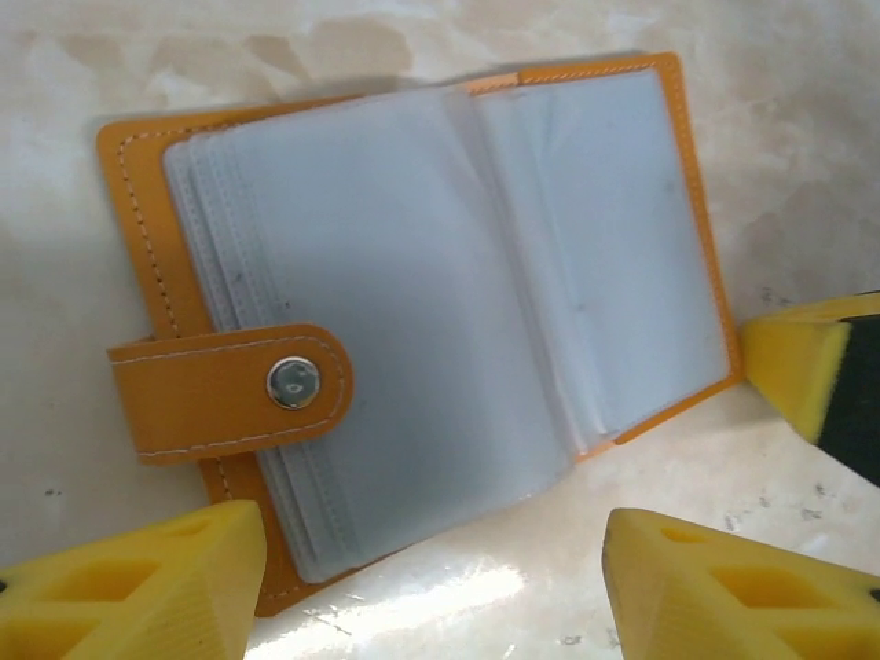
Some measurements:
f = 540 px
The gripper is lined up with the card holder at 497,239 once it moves 0.014 metres to the right and 0.036 metres up.
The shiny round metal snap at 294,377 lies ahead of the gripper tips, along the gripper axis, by 0.017 metres.
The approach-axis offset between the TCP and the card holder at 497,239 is 0.055 metres.
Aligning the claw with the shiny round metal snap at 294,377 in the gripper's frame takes 0.026 metres to the left and 0.021 metres up.
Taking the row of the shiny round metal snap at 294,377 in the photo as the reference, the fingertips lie below it.
